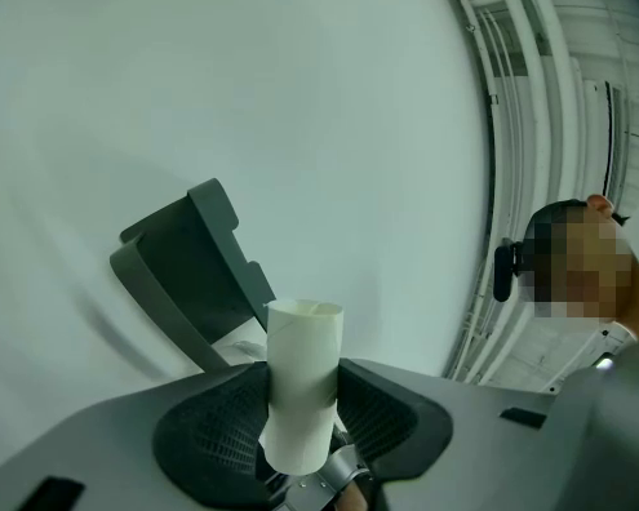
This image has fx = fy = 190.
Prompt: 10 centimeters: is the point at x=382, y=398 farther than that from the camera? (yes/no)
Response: no

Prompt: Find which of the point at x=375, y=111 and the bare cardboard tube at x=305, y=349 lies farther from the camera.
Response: I'd go with the point at x=375, y=111.

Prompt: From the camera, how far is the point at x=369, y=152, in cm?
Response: Close to 29.8 centimeters.

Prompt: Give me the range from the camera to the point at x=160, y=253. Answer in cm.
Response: Around 15.2 centimeters.

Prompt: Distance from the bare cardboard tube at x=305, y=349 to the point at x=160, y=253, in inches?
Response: Just about 6.6 inches.

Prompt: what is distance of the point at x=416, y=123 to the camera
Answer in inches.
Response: The camera is 14.5 inches from the point at x=416, y=123.

